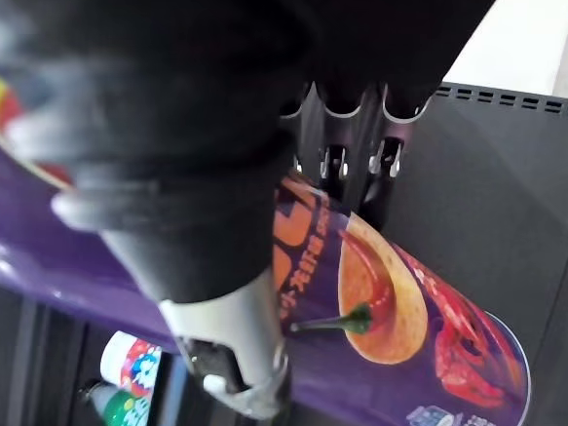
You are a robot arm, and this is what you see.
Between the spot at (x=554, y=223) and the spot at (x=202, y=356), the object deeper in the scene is the spot at (x=554, y=223).
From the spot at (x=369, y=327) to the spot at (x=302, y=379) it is 25 millimeters.
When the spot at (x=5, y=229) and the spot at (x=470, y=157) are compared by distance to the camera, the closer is the spot at (x=5, y=229).
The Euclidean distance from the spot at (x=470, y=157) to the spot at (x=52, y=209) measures 391 millimeters.
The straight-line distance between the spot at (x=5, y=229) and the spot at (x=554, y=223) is 447 millimeters.
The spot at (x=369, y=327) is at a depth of 89 millimeters.
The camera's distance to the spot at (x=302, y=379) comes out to 86 millimeters.
